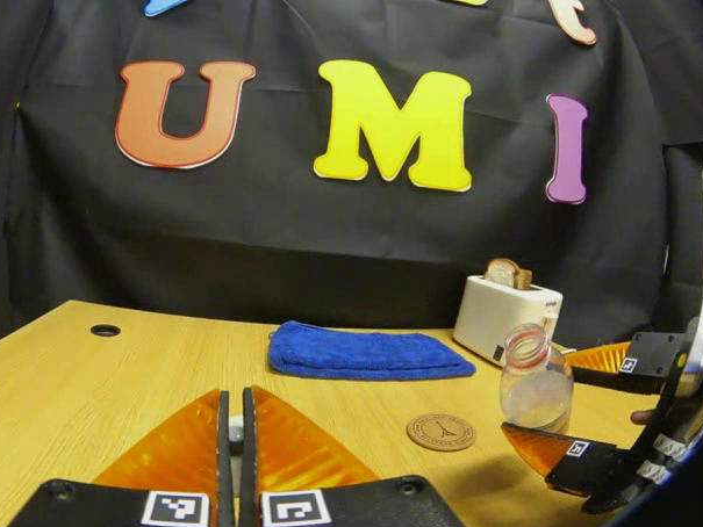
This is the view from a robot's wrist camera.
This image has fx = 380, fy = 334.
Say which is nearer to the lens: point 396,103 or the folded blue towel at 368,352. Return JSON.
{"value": "folded blue towel at 368,352"}
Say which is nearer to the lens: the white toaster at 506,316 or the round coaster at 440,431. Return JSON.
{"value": "round coaster"}
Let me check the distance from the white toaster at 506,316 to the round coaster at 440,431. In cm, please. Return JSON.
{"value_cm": 28.6}
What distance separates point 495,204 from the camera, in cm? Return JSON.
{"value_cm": 73.4}
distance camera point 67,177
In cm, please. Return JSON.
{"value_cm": 54.5}
